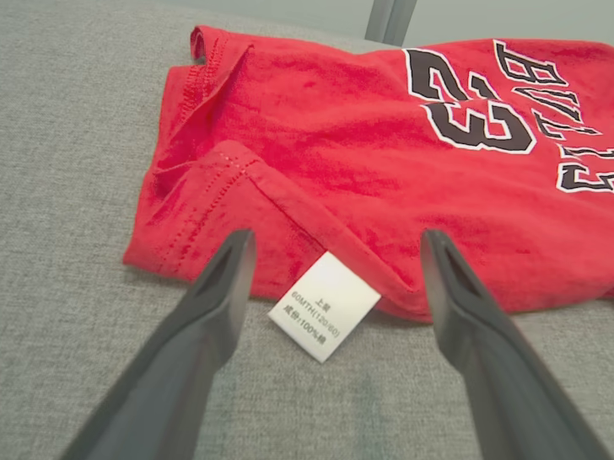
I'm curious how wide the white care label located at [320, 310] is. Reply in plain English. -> I'd say 31 millimetres.
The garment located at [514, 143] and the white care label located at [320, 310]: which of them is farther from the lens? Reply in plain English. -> Probably the garment.
